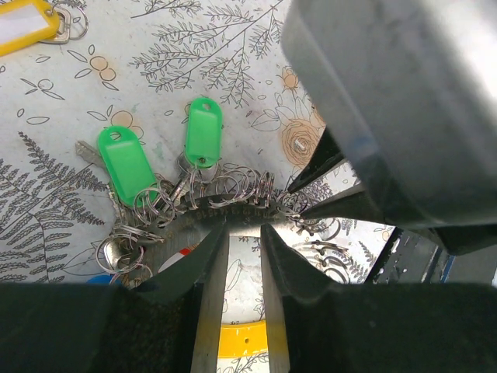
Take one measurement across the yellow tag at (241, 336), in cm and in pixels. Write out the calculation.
Actual span ≈ 1.9 cm
Endpoints: (240, 324), (243, 357)
Span in pixels = √((243 - 240)² + (357 - 324)²) = 33 px
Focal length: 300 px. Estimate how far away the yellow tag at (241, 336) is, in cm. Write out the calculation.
Distance from the camera = focal length · actual span / span in pixels = 300 · 1.9 / 33 = 17.3 cm
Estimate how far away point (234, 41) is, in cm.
22.1
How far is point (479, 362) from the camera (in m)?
0.029
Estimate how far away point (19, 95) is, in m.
0.154
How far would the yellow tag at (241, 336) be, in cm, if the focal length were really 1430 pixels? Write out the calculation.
Distance from the camera = focal length · actual span / span in pixels = 1430 · 1.9 / 33 = 82.3 cm
